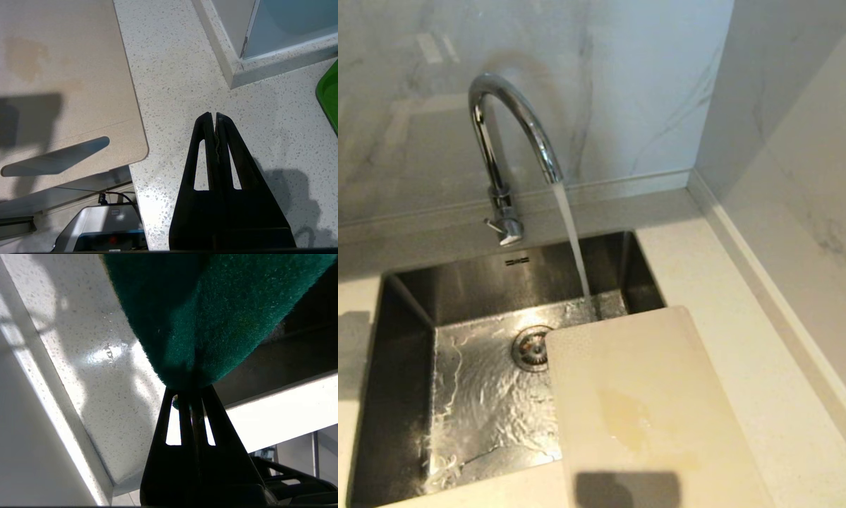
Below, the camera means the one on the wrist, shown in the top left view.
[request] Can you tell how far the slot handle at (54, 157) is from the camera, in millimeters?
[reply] I'd say 320 millimeters.
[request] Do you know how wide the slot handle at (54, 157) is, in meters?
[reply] It measures about 0.032 meters.
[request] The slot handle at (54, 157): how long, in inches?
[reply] close to 5.5 inches
